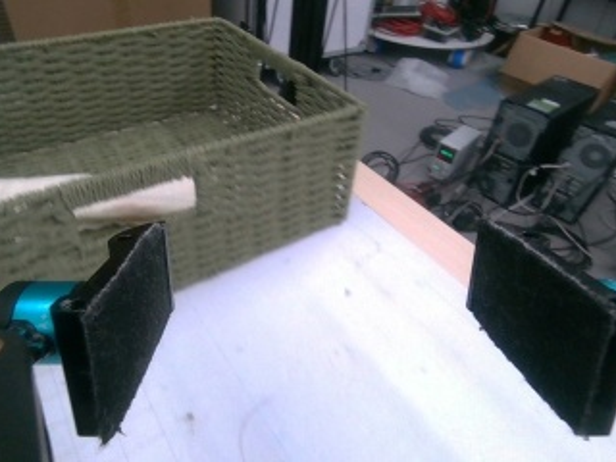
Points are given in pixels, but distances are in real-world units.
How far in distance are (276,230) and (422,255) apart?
140 millimetres

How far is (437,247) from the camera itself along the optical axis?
0.429 meters

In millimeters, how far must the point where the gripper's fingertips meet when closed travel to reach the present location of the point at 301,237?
278

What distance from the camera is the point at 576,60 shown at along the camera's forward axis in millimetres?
2115

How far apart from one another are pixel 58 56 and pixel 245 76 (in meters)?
0.193

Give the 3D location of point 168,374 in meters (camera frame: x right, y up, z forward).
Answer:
(-0.096, -0.098, 0.279)

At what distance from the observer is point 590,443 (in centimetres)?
28.2

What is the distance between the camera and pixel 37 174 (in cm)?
41.4

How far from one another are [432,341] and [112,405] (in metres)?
0.290

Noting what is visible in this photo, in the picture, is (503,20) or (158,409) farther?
(503,20)

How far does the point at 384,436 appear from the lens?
268 mm

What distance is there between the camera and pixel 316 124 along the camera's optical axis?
1.049ft

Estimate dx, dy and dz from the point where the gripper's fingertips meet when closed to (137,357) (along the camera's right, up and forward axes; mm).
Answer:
(-34, -19, -31)

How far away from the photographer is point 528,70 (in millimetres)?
2299

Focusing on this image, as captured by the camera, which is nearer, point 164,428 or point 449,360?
point 164,428

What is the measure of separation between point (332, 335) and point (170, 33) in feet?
1.228

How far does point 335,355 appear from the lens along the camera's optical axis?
307mm

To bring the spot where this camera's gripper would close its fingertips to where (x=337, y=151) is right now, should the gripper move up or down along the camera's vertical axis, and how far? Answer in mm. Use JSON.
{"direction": "up", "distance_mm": 74}

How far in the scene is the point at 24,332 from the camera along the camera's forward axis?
6.7 cm

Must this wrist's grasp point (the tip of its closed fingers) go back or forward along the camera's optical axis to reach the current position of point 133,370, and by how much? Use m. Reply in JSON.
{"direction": "back", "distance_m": 0.033}

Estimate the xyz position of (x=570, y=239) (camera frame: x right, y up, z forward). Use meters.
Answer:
(0.880, -0.029, 1.469)

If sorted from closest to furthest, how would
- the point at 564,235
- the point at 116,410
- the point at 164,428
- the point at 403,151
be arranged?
the point at 116,410 < the point at 164,428 < the point at 564,235 < the point at 403,151

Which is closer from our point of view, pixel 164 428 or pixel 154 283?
pixel 154 283

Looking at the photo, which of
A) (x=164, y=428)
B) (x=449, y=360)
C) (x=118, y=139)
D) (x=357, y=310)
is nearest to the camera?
(x=164, y=428)

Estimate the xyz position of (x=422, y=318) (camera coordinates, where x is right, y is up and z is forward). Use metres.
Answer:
(0.090, -0.070, 0.341)

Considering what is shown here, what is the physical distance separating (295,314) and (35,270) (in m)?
0.183

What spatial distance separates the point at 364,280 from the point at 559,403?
0.945ft
